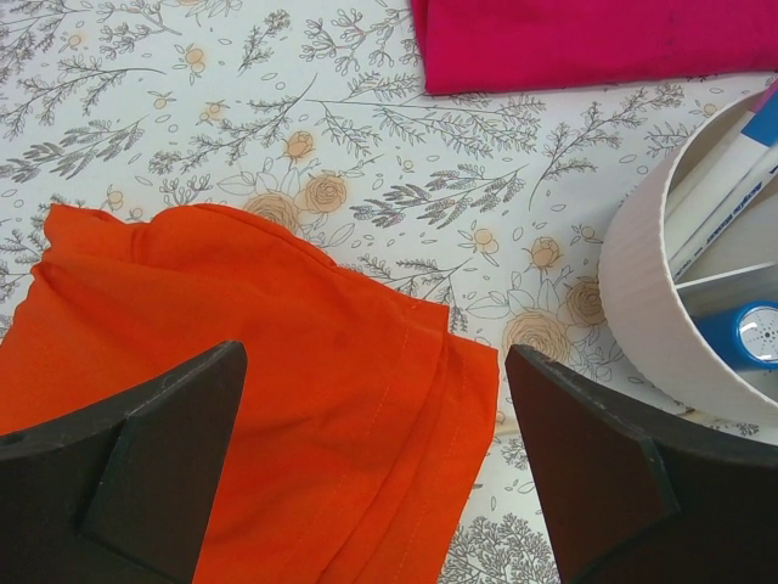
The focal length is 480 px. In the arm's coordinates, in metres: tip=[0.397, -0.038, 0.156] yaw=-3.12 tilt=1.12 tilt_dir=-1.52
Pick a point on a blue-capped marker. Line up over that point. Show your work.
Blue-capped marker: at (744, 336)
Where the gripper would land: (387, 377)
Gap right in the image ≈ 0.143 m
Gap up in the image ≈ 0.012 m
Image right, in the arm's axes = (cos(yaw), sin(yaw)) = (cos(-3.12), sin(-3.12)) = (-1.000, -0.022)
Image up, in the arm's axes = (-sin(yaw), cos(yaw)) = (0.022, -1.000)
Move = gap right · image right + gap up · image up = 0.143 · (-1.000, -0.022) + 0.012 · (0.022, -1.000) = (-0.143, -0.015) m
New position = tip + move = (0.397, -0.038) + (-0.143, -0.015) = (0.254, -0.053) m
Distance to move = √((-0.143)² + (-0.015)²) = 0.144 m
Lined up already (within 0.02 m)? 0.144 ≥ 0.02, so no
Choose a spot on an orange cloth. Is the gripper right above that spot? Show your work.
Orange cloth: at (268, 402)
Where the gripper would land: (387, 377)
Gap right in the image ≈ -0.059 m
Gap up in the image ≈ -0.013 m
Image right, in the arm's axes = (cos(yaw), sin(yaw)) = (cos(-3.12), sin(-3.12)) = (-1.000, -0.022)
Image up, in the arm's axes = (-sin(yaw), cos(yaw)) = (0.022, -1.000)
Move = gap right · image right + gap up · image up = -0.059 · (-1.000, -0.022) + (-0.013) · (0.022, -1.000) = (0.059, 0.014) m
New position = tip + move = (0.397, -0.038) + (0.059, 0.014) = (0.456, -0.024) m
Distance to move = √(0.059² + 0.014²) = 0.061 m
Lined up (within 0.02 m)? 0.061 ≥ 0.02, so no
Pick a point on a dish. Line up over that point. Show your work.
Dish: at (650, 304)
Where the gripper would land: (387, 377)
Gap right in the image ≈ 0.114 m
Gap up in the image ≈ 0.028 m
Image right, in the arm's axes = (cos(yaw), sin(yaw)) = (cos(-3.12), sin(-3.12)) = (-1.000, -0.022)
Image up, in the arm's axes = (-sin(yaw), cos(yaw)) = (0.022, -1.000)
Move = gap right · image right + gap up · image up = 0.114 · (-1.000, -0.022) + 0.028 · (0.022, -1.000) = (-0.113, -0.031) m
New position = tip + move = (0.397, -0.038) + (-0.113, -0.031) = (0.284, -0.069) m
Distance to move = √((-0.113)² + (-0.031)²) = 0.117 m
Lined up already (within 0.02 m)? 0.117 ≥ 0.02, so no
